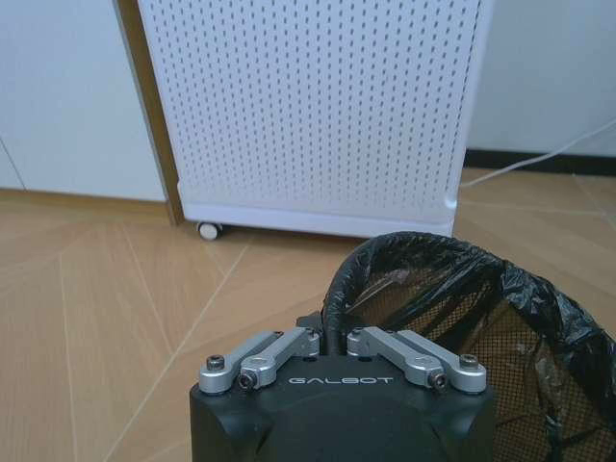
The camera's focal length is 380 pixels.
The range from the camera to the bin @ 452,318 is 11.1 in.
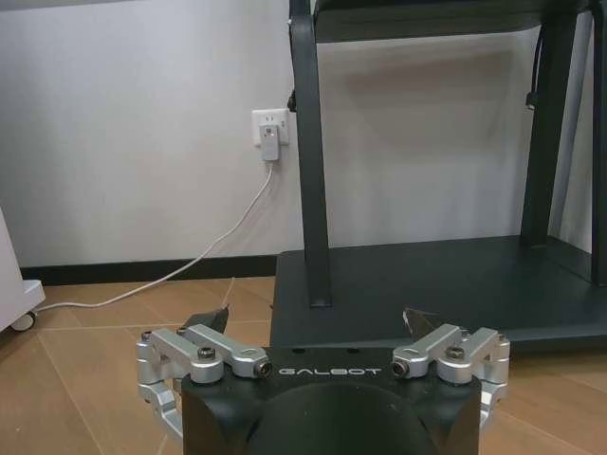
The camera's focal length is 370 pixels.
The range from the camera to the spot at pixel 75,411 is 22.7 in.
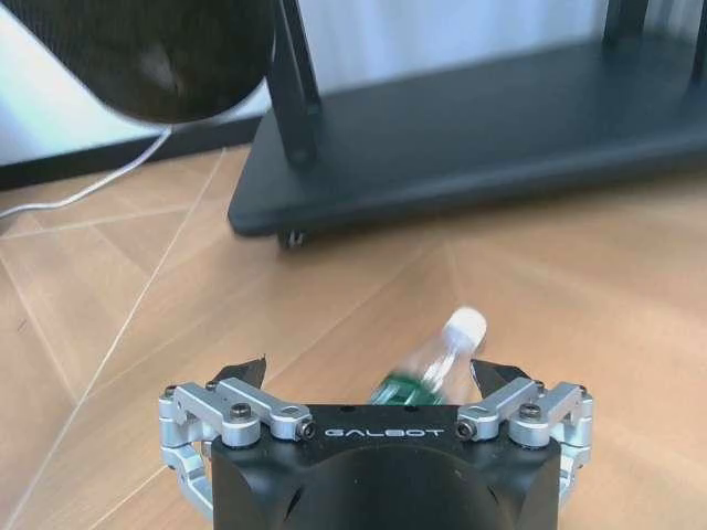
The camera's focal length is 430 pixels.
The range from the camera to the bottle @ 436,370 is 12.9 in.
